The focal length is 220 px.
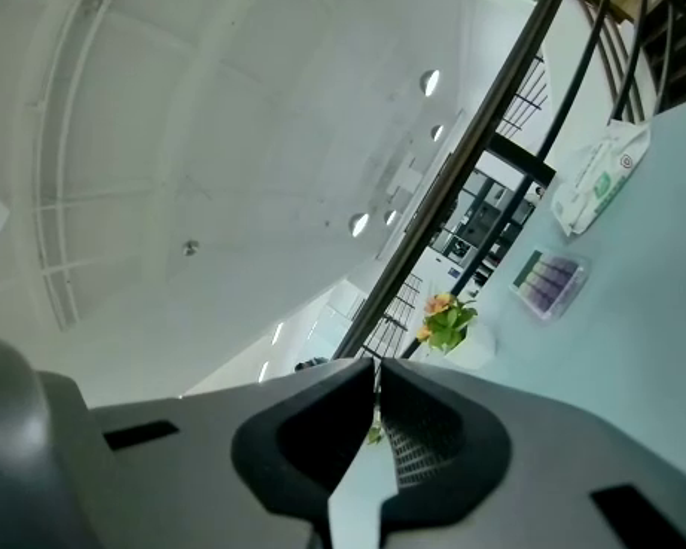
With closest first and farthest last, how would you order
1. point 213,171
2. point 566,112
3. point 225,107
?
point 566,112, point 225,107, point 213,171

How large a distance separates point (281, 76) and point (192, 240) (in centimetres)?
231.1

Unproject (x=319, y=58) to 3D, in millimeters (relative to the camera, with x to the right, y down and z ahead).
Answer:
(-464, -2981, 2371)

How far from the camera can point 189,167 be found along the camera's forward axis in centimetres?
219.7

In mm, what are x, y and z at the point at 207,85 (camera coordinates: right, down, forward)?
(-1512, -1896, 1760)

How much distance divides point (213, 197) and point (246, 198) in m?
0.53

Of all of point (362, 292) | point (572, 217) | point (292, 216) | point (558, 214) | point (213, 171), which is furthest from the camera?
point (362, 292)

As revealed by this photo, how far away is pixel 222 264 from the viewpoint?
10.593 ft

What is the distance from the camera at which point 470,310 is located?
320 mm

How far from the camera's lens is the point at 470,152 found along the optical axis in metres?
0.52

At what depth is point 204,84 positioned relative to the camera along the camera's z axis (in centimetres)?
172.4

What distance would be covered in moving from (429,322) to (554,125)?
70.3cm

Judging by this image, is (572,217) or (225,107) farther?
(225,107)

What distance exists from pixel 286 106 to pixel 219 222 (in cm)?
183.5

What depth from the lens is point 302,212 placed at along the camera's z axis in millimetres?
4281

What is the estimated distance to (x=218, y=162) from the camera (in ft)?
8.01

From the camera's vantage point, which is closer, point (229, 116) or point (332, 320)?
point (229, 116)

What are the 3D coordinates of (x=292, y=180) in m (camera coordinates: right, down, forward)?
(-0.888, -1.559, 3.618)

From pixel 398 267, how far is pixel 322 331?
19.117 feet

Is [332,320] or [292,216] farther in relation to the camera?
[332,320]

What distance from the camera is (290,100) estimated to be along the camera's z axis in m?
2.60

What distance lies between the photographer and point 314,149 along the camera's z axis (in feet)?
11.61

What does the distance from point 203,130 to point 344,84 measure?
7.743ft
